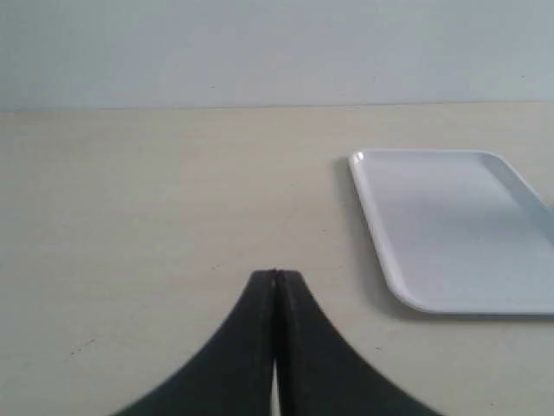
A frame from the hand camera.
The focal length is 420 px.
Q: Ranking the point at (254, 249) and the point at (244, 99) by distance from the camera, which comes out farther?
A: the point at (244, 99)
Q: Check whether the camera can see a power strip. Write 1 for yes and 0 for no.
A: 0
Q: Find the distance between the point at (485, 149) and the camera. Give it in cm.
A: 57.9 cm
